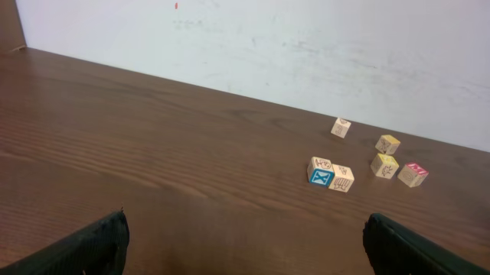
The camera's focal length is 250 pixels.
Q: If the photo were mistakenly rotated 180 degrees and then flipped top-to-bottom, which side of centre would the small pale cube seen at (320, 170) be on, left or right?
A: left
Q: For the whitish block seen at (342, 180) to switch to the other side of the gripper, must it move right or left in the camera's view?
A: left
